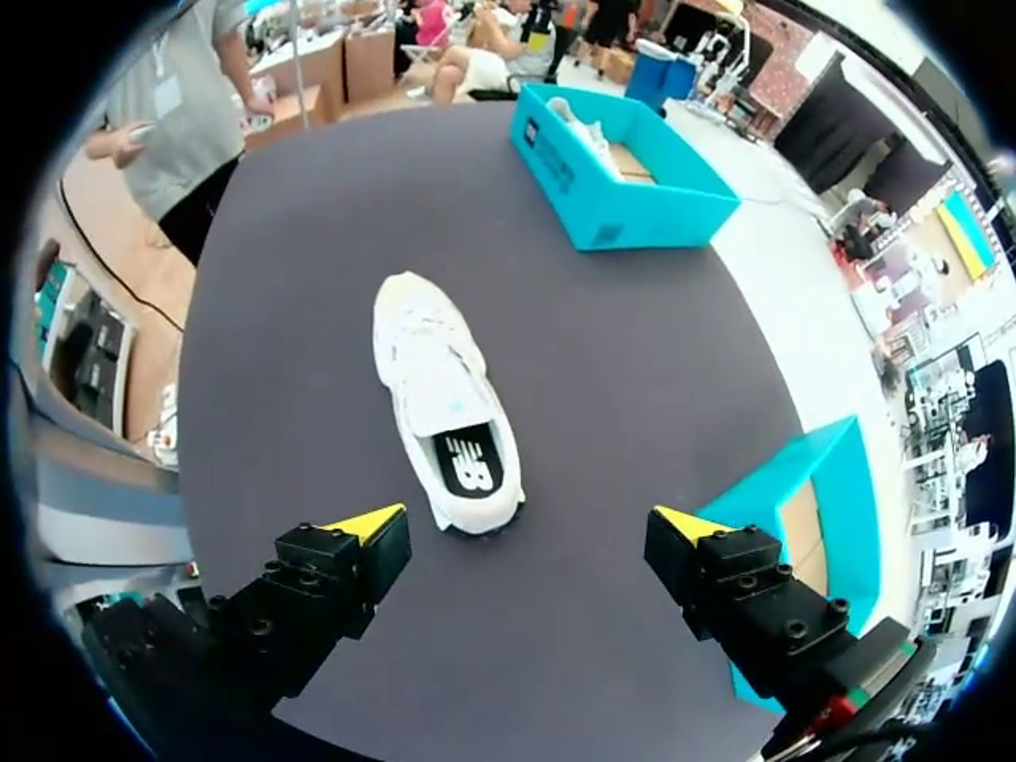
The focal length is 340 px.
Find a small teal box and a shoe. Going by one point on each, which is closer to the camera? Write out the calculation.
Small teal box: at (605, 213), depth ≈ 40.4 cm
Shoe: at (453, 424), depth ≈ 25.8 cm
Comparison: 25.8 < 40.4
Closer to the camera: shoe
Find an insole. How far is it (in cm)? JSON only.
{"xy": [470, 464], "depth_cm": 30.5}
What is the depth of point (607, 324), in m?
0.441
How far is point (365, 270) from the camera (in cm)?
39.4
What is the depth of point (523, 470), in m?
0.353
